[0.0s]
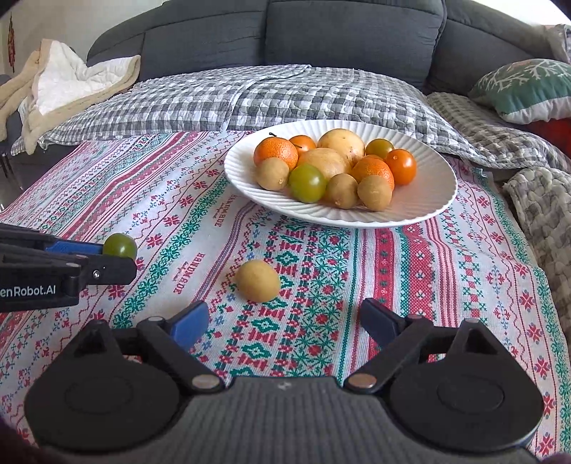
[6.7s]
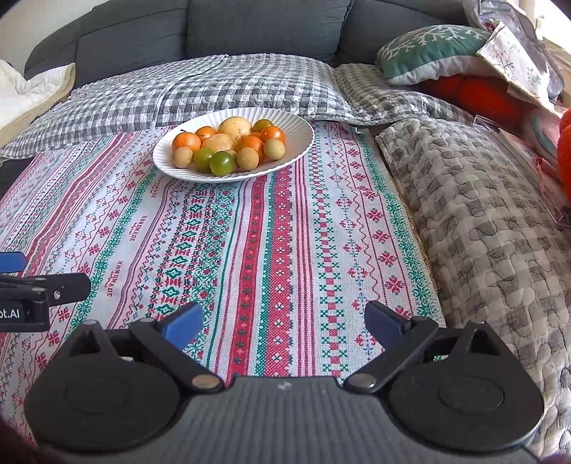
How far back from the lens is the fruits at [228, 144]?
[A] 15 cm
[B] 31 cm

[B]

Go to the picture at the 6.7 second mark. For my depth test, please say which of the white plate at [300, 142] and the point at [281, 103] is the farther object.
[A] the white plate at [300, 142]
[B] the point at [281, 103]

[B]

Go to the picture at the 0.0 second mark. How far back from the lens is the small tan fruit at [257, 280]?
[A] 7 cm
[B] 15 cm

[B]

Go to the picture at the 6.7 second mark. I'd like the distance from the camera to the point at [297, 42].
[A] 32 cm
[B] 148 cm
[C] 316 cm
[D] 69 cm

[D]

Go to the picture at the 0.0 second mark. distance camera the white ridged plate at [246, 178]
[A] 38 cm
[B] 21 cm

[B]

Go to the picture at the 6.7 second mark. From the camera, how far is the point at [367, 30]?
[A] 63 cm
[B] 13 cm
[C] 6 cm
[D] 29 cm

[A]

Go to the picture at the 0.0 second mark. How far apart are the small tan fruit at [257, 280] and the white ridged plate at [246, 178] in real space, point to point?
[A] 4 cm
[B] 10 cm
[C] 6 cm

[B]

